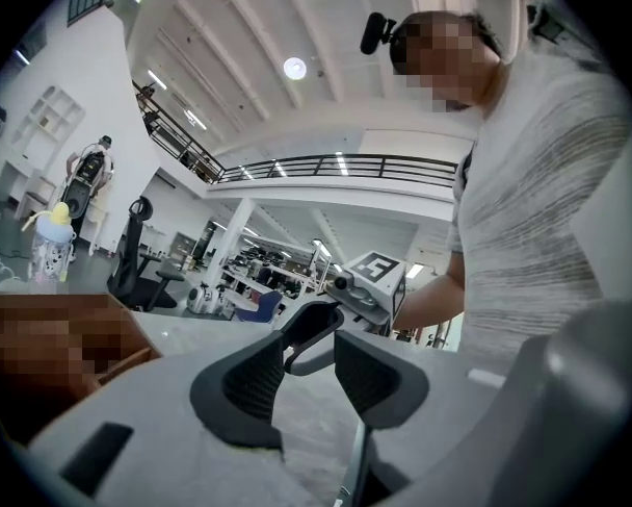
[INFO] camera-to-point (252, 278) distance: 2.7 m
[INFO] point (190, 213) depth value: 4.1 m
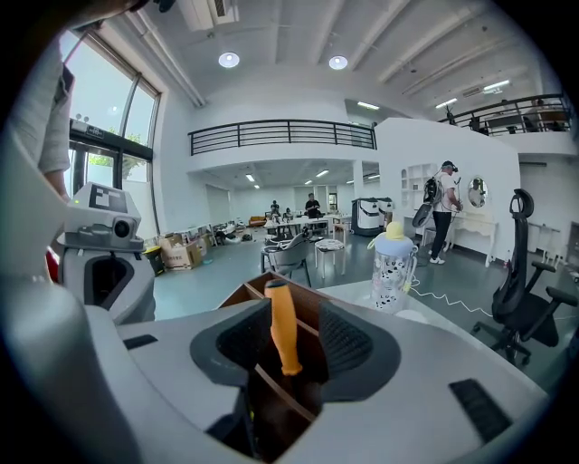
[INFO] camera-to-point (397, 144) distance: 2.8 m
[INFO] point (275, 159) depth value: 3.5 m
